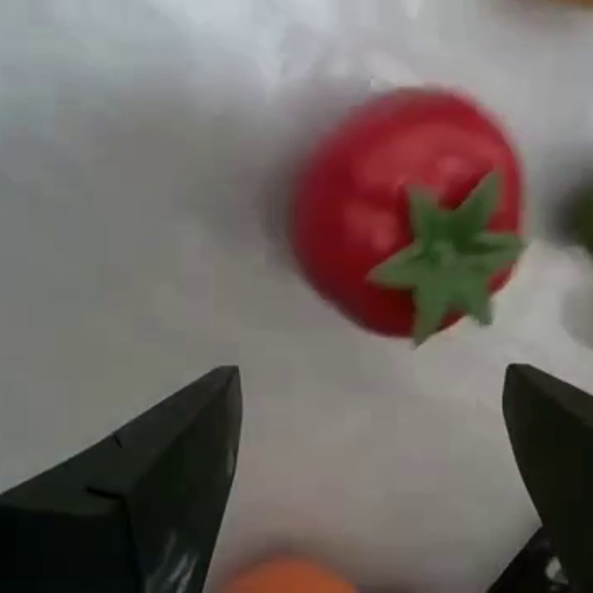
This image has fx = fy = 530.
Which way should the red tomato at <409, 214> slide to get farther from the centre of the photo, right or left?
right
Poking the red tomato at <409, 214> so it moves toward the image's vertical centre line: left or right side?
right
